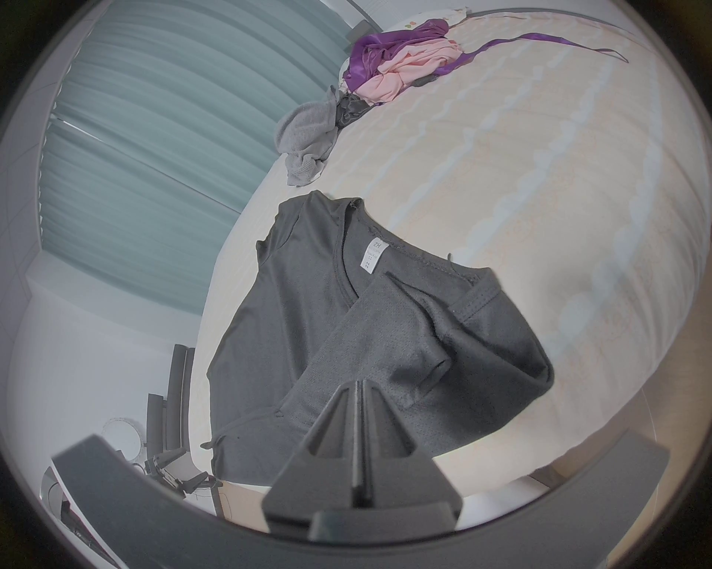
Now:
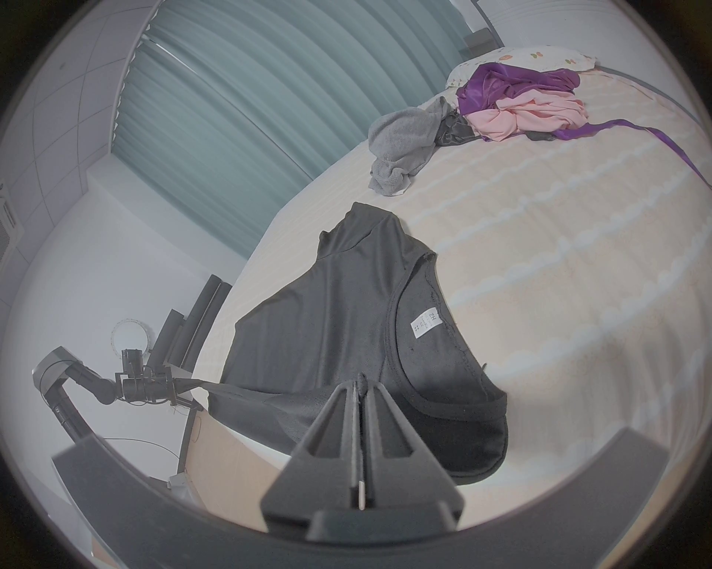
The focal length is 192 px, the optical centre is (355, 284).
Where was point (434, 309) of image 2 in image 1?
[376, 238]
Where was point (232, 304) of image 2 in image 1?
[200, 358]
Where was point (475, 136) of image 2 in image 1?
[370, 106]
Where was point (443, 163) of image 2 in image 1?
[348, 137]
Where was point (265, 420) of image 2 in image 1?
[260, 450]
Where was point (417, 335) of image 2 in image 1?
[370, 270]
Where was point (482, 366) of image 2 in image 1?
[447, 257]
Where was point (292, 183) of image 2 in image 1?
[224, 225]
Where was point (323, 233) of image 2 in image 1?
[258, 243]
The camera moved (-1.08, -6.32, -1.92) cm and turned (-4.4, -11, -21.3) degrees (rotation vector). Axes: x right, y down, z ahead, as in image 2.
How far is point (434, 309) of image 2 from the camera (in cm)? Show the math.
Match in image 1: (376, 238)
Lens distortion: small
Without the rotation = (376, 238) rotated by (4.4, 11, 21.3) degrees = (434, 238)
Shift in y = 238 - 309 = -71 px
Pixels from centre = 238 - 284 = -46 px
Depth = (focal length * move down - pixels from centre * move ahead) / shift = (192 * (-6.32) - (-46) * (-1.92)) / (-71) = (-1213.44 - 88.32) / (-71) = -1301.76 / (-71) = 18.3 cm
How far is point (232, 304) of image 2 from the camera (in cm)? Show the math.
Match in image 1: (200, 358)
Lens distortion: too large to triangulate
Estimated depth ≈ 79.5 cm
